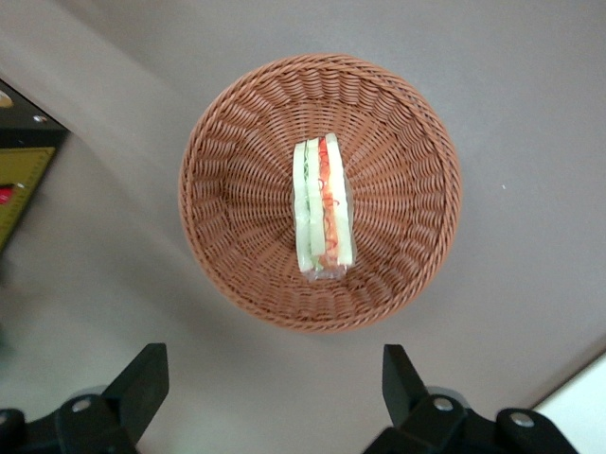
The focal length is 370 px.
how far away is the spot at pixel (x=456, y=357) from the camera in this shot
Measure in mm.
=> 471mm
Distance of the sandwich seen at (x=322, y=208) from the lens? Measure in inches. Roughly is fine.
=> 13in
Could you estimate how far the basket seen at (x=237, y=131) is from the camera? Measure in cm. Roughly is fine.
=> 40cm
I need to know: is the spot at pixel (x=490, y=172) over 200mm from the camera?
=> Yep
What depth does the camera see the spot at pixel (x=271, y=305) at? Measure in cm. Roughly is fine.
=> 43cm
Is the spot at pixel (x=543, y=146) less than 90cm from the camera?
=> Yep
